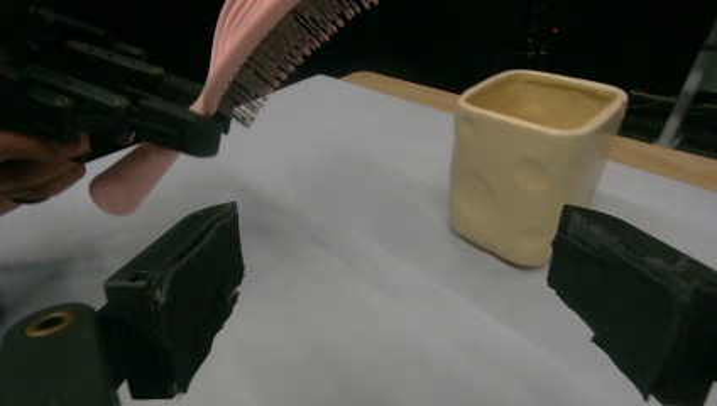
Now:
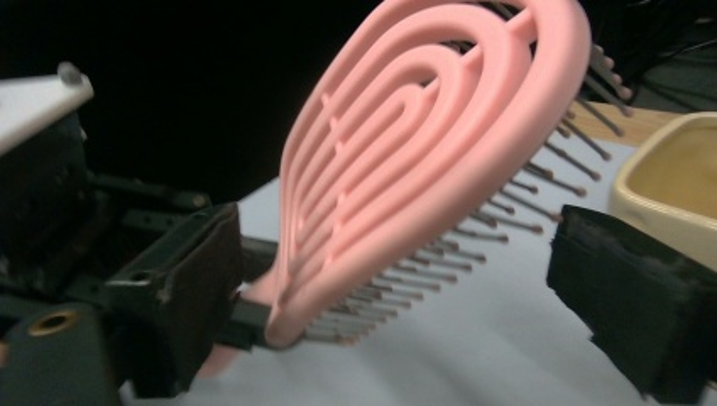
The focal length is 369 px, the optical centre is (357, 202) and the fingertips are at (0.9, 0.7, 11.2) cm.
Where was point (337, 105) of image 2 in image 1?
out of view
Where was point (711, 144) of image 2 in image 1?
[528, 96]
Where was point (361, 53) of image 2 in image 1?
out of view
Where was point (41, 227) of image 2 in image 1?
out of view
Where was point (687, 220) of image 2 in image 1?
[512, 123]
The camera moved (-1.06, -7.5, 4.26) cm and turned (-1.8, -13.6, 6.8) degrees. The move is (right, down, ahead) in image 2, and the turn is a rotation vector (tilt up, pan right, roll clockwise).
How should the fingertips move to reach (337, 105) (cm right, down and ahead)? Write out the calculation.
In image 1: out of view, so can't triangulate
Estimated depth ≈ 11.2 cm
Right of the camera = (x - centre x) · depth / focal length = (337 - 357) · 11.2 / 369 = -0.6 cm
Down from the camera = (y - centre y) · depth / focal length = (105 - 202) · 11.2 / 369 = -2.9 cm
From the fingertips = (right, down, depth) - fingertips = (-0.6, -2.9, 11.2) - (0.9, 0.7, 11.2) = (-1.5, -3.6, 0.0) cm
Would the fingertips close on that exact spot? no
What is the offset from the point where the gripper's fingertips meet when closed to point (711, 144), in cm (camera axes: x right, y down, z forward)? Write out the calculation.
In image 1: (528, 96)
Lens distortion: small
Corrected for the turn = (528, 96) rotated by (1.8, 13.6, -6.8) degrees = (635, 37)
Shift in y = 37 - 144 = -107 px
Pixels from centre = 37 - 202 = -165 px
Depth = (focal length · move down - pixels from centre · move ahead) / shift = (369 · (-7.5) - (-165) · 4.26) / (-107) = (-2767.5 - (-702.9)) / (-107) = -2064.6 / (-107) = 19.3 cm
Right of the camera = (x - centre x) · depth / focal length = (711 - 357) · 19.3 / 369 = 18.5 cm
Down from the camera = (y - centre y) · depth / focal length = (144 - 202) · 19.3 / 369 = -3.0 cm
From the fingertips = (right, down, depth) - fingertips = (18.5, -3.0, 19.3) - (0.9, 0.7, 11.2) = (17.6, -3.7, 8.1) cm
Would the fingertips close on that exact spot? no
